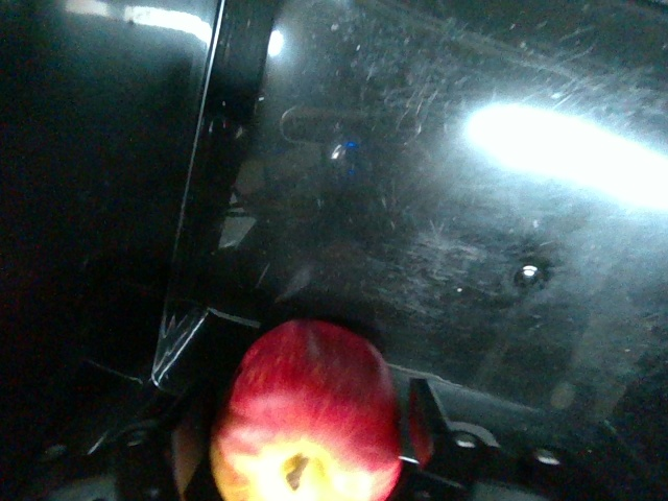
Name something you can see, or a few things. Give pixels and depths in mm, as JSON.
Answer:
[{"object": "apple", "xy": [309, 412], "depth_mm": 124}]

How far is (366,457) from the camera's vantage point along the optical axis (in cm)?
12.3

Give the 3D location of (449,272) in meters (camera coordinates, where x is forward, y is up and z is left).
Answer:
(0.173, -0.008, -0.048)

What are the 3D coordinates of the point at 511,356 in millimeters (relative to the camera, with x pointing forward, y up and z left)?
(183, -46, -79)

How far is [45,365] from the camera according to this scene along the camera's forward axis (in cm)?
11.4

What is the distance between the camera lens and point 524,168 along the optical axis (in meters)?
0.158

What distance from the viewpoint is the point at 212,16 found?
14.7 centimetres

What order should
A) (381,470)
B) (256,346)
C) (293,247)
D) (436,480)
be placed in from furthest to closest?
(293,247) → (256,346) → (381,470) → (436,480)

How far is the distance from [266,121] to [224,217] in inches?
1.71

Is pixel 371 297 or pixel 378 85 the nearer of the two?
pixel 378 85

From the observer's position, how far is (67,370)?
0.125m

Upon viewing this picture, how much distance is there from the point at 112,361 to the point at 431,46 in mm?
167

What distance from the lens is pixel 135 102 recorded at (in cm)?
11.8

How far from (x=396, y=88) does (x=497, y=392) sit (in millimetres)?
143

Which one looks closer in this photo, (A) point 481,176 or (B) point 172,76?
(B) point 172,76

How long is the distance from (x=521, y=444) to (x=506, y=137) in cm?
14.6

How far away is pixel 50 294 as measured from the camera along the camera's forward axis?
10.7 centimetres

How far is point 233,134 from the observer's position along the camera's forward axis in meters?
0.161
